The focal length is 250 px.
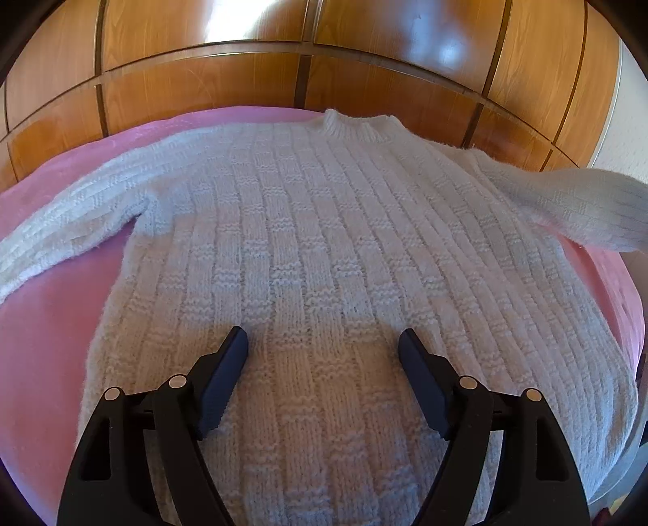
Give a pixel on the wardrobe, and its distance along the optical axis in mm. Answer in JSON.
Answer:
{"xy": [242, 81], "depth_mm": 337}

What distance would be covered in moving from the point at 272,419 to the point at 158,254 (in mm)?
125

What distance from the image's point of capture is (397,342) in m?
0.117

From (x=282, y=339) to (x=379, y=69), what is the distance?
19.73 inches

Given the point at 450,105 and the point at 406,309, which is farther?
the point at 450,105

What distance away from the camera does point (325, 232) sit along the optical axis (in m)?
0.159

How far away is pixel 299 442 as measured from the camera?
84mm

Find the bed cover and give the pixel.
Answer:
(45,344)

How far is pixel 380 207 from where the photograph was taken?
18.1cm

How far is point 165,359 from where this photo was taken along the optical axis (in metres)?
0.099

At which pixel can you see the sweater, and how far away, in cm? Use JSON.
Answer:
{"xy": [325, 225], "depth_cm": 16.2}

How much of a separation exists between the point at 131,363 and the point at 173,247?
3.19 inches

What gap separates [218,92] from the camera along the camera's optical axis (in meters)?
0.343

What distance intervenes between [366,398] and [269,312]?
2.50 inches

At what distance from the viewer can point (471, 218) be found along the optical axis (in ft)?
0.607

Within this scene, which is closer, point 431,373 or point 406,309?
point 431,373

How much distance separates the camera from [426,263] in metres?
0.148

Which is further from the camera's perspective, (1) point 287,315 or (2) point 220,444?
(1) point 287,315

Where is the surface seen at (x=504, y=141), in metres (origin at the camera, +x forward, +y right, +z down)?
(0.470, 0.494, -0.353)

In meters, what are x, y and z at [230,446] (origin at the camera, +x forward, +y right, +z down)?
(0.079, -0.038, 0.073)
